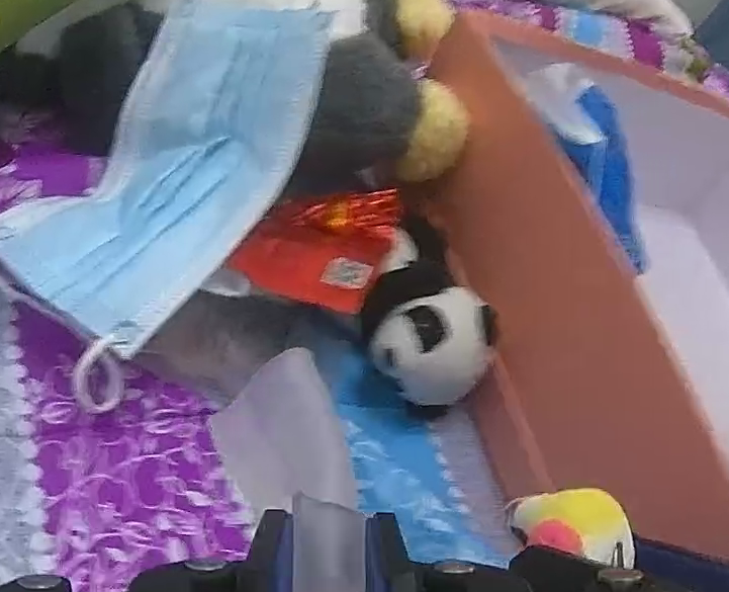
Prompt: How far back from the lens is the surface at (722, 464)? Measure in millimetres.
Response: 245 mm

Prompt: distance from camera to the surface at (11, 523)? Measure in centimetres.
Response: 24.5 cm

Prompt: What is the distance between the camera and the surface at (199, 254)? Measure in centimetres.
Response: 28.8 cm

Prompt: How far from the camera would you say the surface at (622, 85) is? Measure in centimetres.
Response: 48.6 cm

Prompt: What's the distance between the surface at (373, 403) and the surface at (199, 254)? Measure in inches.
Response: 4.4 in

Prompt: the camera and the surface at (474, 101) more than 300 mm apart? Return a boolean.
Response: true

